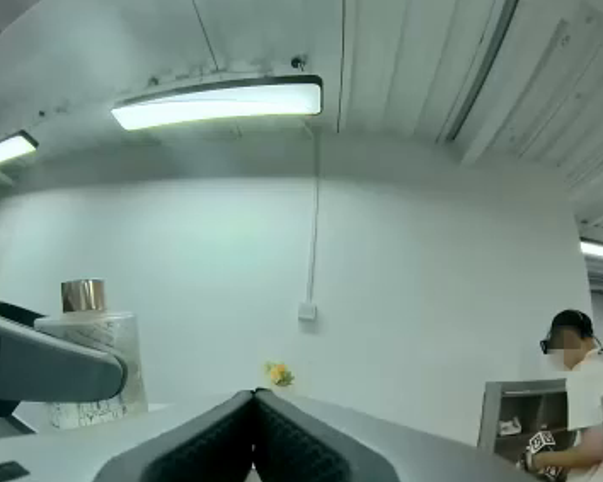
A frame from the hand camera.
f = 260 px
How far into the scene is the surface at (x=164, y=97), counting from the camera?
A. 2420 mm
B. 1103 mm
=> B
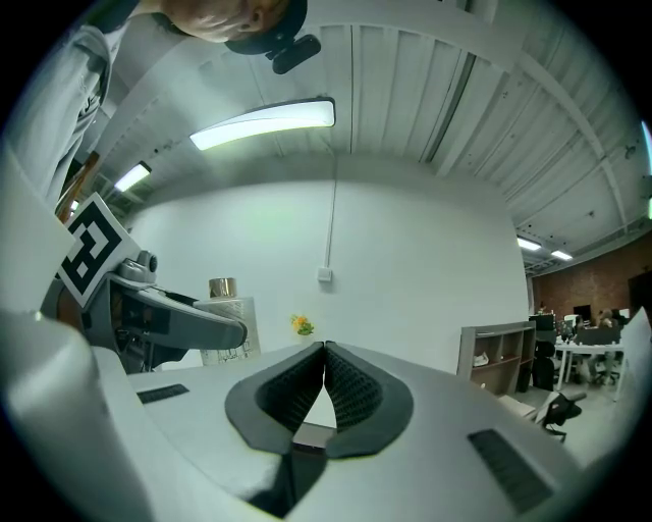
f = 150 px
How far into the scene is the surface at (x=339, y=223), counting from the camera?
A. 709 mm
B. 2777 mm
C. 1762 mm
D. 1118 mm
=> D
